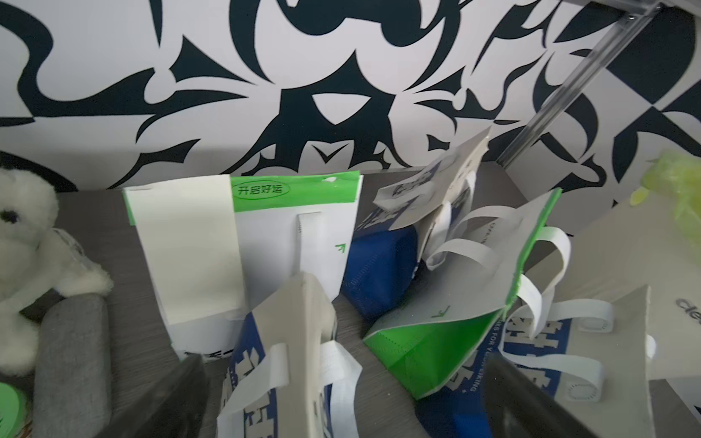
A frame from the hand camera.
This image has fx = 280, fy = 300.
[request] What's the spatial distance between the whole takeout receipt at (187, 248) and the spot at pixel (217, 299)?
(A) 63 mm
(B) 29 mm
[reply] (A) 63 mm
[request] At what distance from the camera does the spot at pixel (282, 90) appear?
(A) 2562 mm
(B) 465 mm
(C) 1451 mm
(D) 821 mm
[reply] (B) 465 mm
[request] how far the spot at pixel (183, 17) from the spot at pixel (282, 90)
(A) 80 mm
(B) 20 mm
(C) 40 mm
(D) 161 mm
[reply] (D) 161 mm
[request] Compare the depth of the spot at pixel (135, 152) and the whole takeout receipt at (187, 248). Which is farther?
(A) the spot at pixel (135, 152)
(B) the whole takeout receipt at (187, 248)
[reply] (A) the spot at pixel (135, 152)
